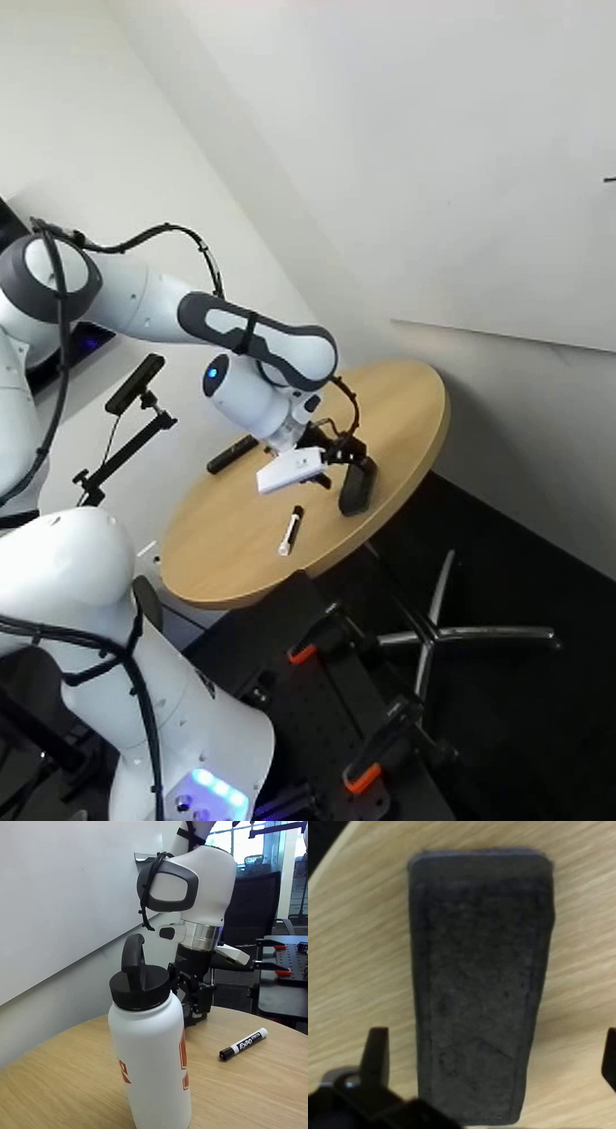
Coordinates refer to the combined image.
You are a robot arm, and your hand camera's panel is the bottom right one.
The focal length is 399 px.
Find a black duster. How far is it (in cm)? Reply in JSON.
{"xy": [482, 979], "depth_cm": 15.1}
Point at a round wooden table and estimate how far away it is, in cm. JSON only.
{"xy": [330, 1002], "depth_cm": 18.6}
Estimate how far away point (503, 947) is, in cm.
14.2
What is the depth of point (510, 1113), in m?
0.195
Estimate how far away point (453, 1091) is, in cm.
18.7
